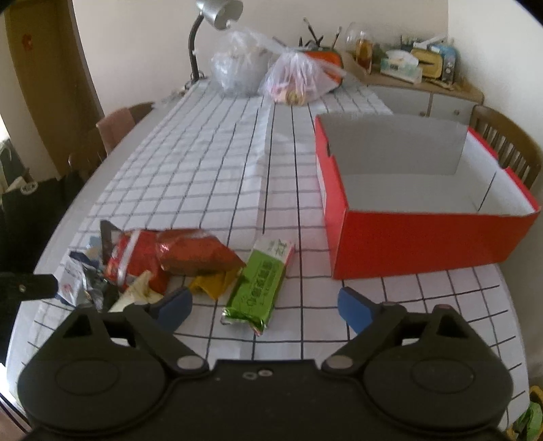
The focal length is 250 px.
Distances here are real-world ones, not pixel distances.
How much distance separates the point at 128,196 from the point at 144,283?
25.0 cm

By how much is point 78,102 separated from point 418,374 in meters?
2.914

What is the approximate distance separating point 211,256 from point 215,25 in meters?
0.815

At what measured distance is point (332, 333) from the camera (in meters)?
0.229

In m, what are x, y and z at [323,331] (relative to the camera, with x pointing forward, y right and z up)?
(0.232, 0.055, -0.099)

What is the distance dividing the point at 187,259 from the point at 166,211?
0.618 ft

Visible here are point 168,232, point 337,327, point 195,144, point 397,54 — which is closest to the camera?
point 337,327

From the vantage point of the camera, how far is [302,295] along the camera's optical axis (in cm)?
26.3

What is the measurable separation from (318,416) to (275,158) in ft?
1.456

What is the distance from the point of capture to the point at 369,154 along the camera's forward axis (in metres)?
0.366

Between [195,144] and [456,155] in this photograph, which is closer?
[456,155]

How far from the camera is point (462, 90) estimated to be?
729mm

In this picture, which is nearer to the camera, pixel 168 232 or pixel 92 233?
pixel 168 232

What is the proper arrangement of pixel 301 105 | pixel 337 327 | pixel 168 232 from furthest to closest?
pixel 301 105 > pixel 168 232 > pixel 337 327

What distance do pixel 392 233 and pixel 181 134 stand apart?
56.1cm

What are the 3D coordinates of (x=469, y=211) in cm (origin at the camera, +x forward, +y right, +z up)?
(31.2, 32.8, 3.3)

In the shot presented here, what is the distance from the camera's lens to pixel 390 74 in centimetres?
77.9

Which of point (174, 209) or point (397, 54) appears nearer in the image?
point (174, 209)

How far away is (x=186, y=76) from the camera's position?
98.6 centimetres

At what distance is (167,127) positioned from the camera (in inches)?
25.05

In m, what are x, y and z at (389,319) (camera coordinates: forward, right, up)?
(0.074, 0.041, -0.030)

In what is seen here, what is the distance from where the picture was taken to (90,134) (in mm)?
707

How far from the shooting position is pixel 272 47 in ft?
1.782
